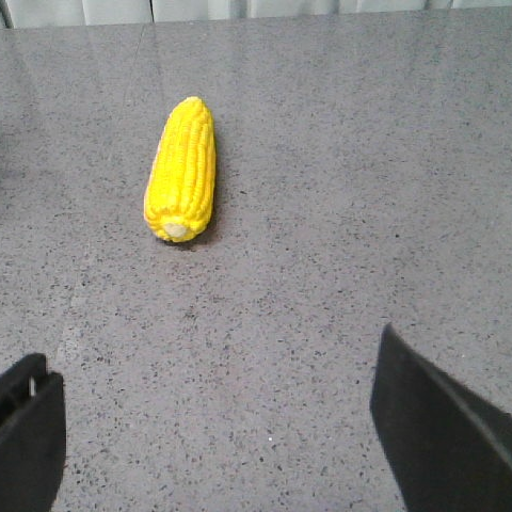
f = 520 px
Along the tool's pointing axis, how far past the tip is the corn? 26.7 cm.
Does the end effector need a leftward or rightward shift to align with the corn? Left.
